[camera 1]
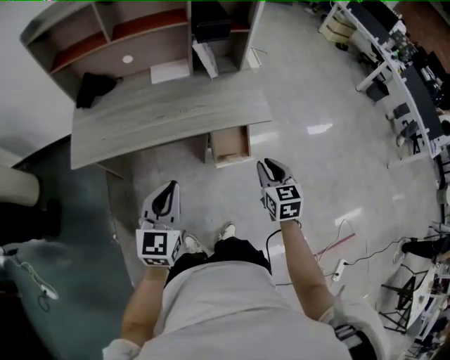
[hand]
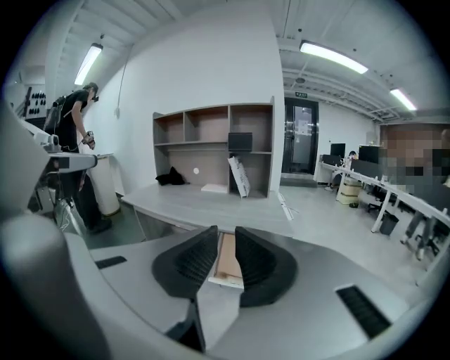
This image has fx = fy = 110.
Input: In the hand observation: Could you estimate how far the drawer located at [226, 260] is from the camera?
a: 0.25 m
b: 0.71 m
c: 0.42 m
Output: c
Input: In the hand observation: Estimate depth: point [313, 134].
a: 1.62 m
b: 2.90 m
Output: b
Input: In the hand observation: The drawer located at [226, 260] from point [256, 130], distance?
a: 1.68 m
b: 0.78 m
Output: b
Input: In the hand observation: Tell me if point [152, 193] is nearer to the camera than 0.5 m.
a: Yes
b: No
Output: b
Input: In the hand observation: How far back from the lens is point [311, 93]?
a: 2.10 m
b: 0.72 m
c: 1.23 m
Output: a
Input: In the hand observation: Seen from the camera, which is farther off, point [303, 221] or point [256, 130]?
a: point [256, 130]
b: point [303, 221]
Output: b
